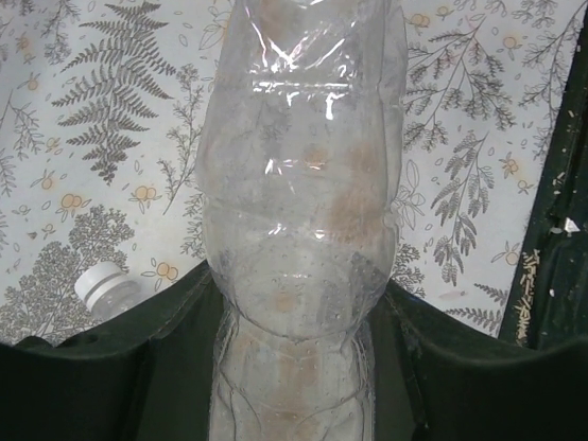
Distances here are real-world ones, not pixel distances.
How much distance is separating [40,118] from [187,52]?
0.429 ft

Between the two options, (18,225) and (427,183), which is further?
(18,225)

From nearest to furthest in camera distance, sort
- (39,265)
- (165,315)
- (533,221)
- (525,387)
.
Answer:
(525,387), (165,315), (533,221), (39,265)

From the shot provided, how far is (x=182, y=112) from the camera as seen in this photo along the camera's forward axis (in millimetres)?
321

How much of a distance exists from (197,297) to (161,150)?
24.0 centimetres

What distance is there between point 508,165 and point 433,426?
0.269 m

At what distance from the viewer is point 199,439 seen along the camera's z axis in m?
0.104

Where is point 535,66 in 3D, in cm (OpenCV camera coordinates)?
(17.5, -11.2, 29.6)

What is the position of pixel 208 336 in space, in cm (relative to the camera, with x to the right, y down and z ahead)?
(-2.3, 3.1, 11.1)

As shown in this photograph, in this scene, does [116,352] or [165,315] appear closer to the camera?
[116,352]

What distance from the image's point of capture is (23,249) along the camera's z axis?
31.6 centimetres

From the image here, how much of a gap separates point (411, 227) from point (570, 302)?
11.4cm

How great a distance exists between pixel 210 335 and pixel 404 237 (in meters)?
0.199

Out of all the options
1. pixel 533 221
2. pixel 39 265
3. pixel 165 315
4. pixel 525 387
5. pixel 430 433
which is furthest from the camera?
pixel 39 265

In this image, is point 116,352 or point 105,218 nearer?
point 116,352

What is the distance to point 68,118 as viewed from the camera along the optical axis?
331 mm

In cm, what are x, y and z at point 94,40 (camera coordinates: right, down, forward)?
(-16.5, -15.0, 34.1)

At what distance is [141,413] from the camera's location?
0.066 m

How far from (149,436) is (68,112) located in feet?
1.077

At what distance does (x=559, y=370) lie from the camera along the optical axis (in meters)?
0.035

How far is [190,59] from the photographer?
0.328 m

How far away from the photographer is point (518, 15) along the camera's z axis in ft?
0.999

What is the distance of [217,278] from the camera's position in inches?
4.78
